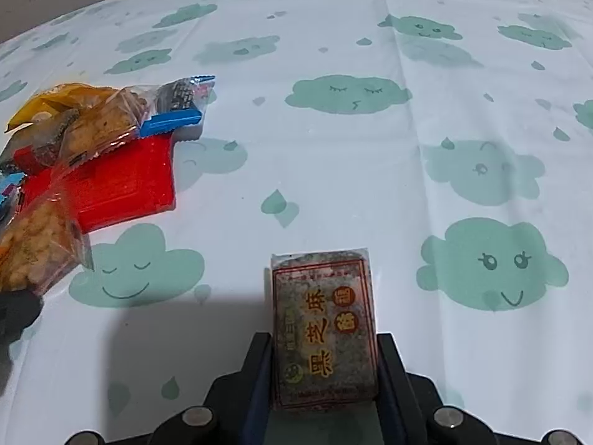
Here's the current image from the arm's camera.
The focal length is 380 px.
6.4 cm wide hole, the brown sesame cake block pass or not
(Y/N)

Y

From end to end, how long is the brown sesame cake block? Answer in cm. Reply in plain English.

Approximately 5 cm.

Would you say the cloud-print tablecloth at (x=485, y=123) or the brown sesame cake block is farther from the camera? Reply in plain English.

The cloud-print tablecloth is further away.

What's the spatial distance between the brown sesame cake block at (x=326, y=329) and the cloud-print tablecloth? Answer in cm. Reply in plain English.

Around 16 cm.

